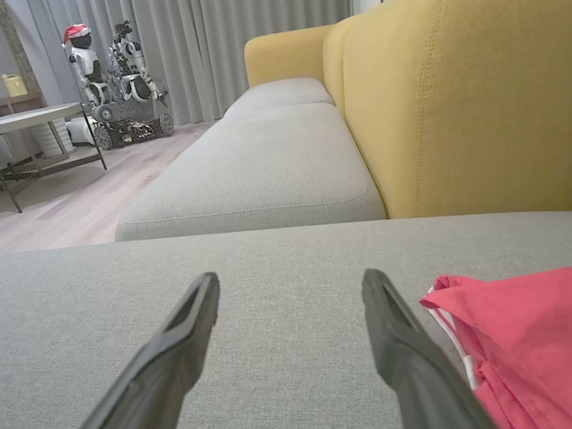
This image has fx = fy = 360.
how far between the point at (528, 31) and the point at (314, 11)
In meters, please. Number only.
3.398
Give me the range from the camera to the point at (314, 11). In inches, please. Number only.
136.9
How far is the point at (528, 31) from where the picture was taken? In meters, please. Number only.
0.492
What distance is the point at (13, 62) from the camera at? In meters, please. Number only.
3.108
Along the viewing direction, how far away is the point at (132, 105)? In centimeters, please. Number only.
334.5
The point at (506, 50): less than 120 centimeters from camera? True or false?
true
